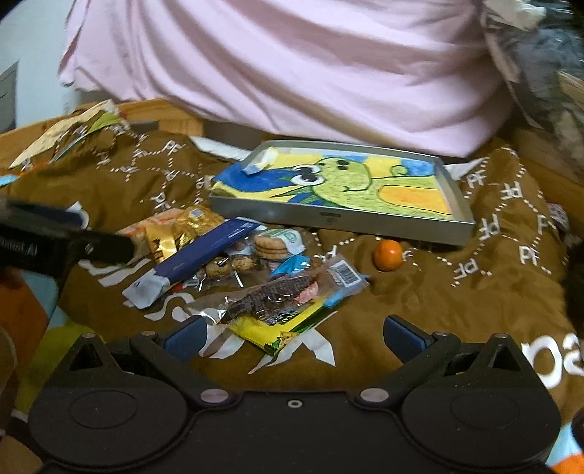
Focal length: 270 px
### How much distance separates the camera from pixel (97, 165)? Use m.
0.392 metres.

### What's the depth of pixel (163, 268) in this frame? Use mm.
244 millimetres.

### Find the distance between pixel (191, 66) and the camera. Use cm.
46.0 centimetres.

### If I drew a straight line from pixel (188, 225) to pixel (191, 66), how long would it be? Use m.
0.416 metres.

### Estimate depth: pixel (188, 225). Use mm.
303 millimetres.

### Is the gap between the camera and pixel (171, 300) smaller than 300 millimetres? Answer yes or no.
Yes.

